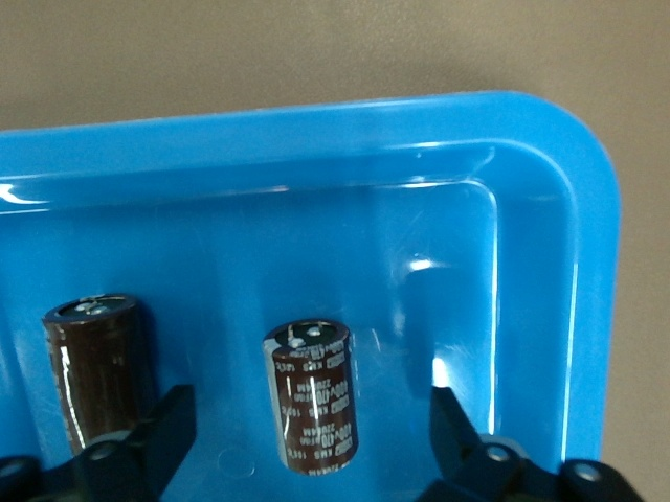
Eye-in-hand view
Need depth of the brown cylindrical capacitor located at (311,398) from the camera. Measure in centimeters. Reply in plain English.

From the viewpoint of this photo, the brown cylindrical capacitor located at (311,398) is 13.1 cm away.

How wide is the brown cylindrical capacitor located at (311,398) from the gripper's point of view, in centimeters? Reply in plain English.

The brown cylindrical capacitor located at (311,398) has a width of 2.6 cm.

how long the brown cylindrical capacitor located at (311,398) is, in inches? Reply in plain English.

The longest measurement of the brown cylindrical capacitor located at (311,398) is around 2.1 in.

